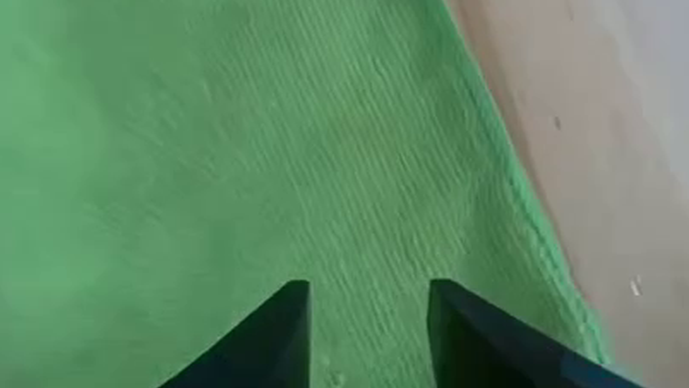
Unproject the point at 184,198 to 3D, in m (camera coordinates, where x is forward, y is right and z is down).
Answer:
(0.140, -0.041, 0.001)

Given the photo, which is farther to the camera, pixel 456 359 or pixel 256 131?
pixel 256 131

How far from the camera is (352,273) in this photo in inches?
5.39

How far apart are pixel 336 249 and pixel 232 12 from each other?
0.070 m

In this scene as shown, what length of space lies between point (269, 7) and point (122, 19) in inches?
1.61

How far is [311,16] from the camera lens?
0.496 feet

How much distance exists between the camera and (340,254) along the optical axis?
0.138 m

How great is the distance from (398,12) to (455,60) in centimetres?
2.0

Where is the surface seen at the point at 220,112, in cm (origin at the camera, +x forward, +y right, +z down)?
(14.5, -3.3, -2.1)

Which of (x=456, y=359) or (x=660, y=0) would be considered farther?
(x=660, y=0)

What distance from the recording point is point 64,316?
134 millimetres

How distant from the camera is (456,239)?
13.9cm

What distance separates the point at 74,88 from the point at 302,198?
0.069m

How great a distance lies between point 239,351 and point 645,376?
0.106m

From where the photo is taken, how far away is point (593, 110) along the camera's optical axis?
5.78 inches

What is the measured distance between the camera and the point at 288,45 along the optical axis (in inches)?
5.87

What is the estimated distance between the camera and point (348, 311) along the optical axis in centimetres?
13.5

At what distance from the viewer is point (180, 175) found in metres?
0.141

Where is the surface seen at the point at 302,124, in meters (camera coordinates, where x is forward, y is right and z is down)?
(0.145, -0.011, -0.018)

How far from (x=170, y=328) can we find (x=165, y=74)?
6.6 centimetres
